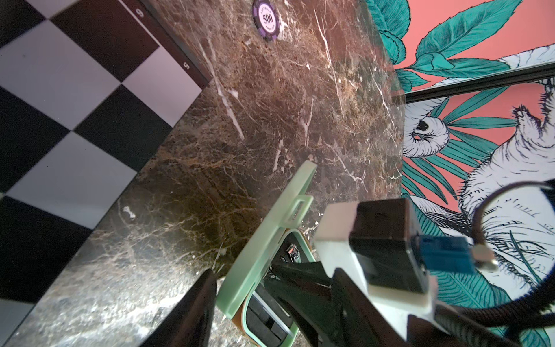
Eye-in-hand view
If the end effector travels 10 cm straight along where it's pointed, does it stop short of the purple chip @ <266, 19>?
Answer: Yes.
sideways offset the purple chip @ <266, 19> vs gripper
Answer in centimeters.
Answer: 0.6 cm to the left.
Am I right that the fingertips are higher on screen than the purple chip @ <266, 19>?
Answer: No.
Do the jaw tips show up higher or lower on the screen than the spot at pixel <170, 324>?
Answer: Higher.
